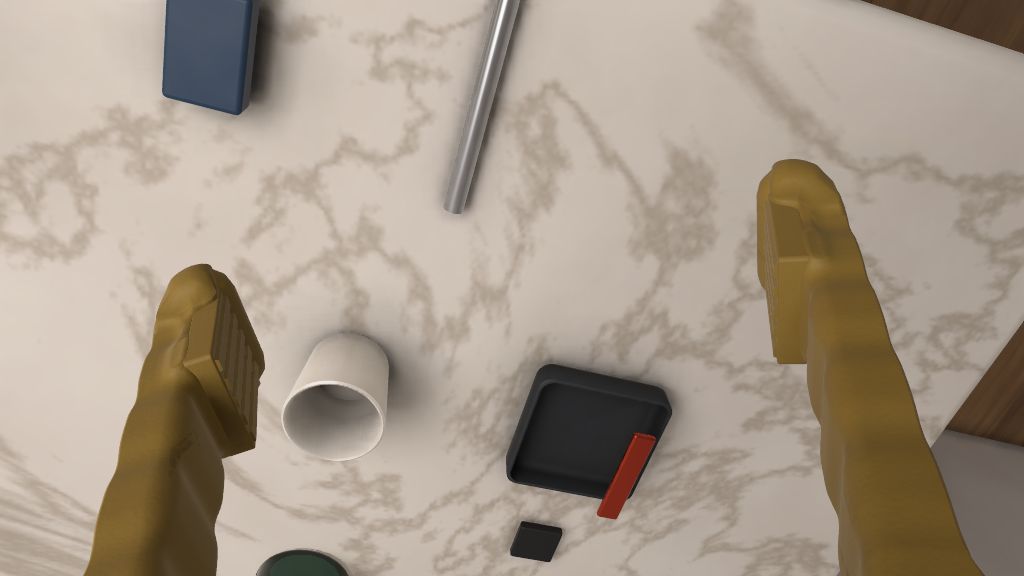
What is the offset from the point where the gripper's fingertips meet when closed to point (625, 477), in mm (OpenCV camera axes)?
(79, 130, 295)

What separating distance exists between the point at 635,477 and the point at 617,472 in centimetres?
1.3

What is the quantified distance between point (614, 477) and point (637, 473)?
15 mm

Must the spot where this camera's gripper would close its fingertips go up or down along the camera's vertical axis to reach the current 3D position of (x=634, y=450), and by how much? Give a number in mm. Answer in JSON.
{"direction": "down", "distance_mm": 109}

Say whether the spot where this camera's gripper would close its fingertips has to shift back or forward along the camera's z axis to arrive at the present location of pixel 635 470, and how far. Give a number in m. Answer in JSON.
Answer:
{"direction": "forward", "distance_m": 0.292}

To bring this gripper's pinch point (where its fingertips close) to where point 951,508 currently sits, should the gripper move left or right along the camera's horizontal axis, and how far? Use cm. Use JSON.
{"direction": "right", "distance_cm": 5.4}

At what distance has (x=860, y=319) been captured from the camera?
0.380 ft

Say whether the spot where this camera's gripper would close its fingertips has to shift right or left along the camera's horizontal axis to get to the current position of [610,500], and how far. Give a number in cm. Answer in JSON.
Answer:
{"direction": "right", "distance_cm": 7.0}

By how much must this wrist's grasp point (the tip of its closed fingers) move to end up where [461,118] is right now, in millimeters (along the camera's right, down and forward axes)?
(-25, -91, 225)

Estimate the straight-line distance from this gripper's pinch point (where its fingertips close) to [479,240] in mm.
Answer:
264

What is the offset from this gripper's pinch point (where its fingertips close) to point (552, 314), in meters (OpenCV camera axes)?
(0.030, 0.022, 0.290)

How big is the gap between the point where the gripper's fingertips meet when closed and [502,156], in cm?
24.7

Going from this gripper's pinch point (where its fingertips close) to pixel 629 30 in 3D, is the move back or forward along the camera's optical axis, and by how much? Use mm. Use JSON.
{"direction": "forward", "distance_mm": 204}

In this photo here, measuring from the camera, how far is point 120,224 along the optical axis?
16.77 inches

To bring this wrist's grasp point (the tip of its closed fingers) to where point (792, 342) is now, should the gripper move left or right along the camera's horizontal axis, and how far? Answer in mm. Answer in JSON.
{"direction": "right", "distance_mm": 60}

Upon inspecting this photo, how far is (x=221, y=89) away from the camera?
363mm

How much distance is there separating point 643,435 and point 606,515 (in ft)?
0.23

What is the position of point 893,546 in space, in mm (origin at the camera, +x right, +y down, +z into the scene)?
(43, 29, 79)

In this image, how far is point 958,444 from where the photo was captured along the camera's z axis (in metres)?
1.67

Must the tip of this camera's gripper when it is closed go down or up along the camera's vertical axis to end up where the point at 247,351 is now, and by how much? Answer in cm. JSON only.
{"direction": "down", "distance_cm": 2.0}
